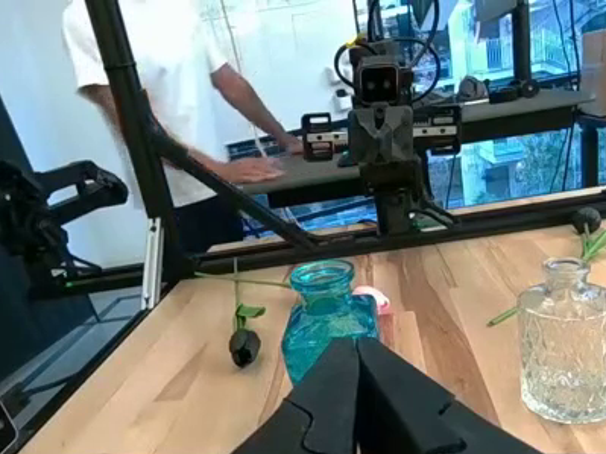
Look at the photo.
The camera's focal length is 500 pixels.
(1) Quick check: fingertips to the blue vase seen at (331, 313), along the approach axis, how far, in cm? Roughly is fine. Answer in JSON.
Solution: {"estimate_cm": 21}
